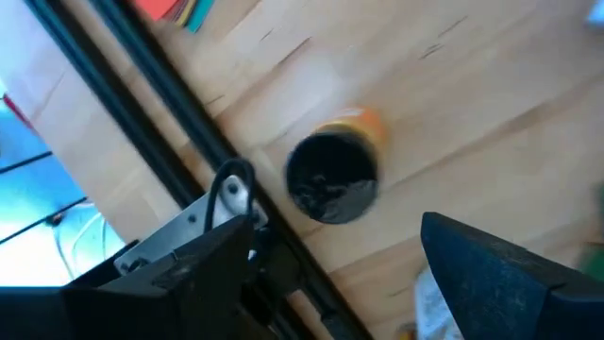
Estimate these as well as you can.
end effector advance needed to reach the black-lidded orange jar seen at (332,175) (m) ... 0.038
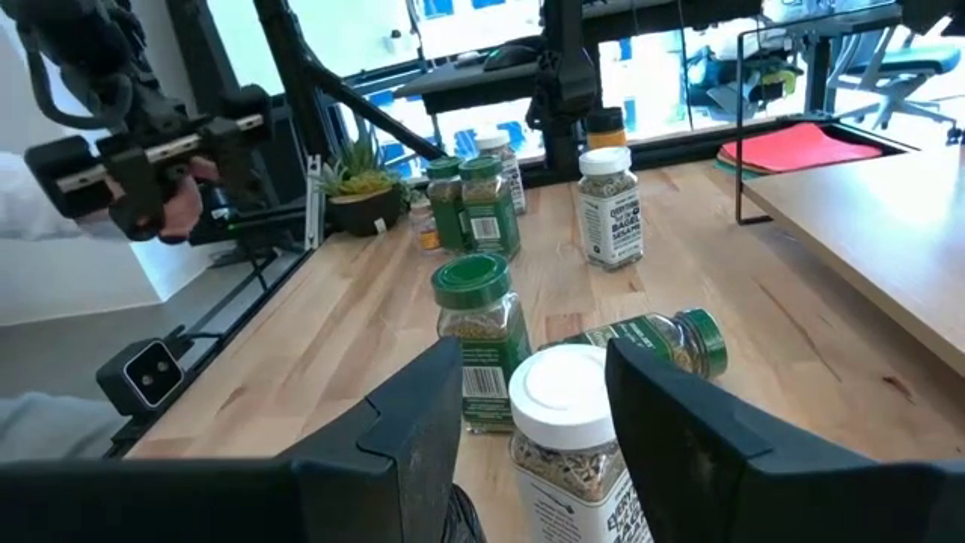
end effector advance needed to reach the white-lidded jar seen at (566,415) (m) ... 0.042
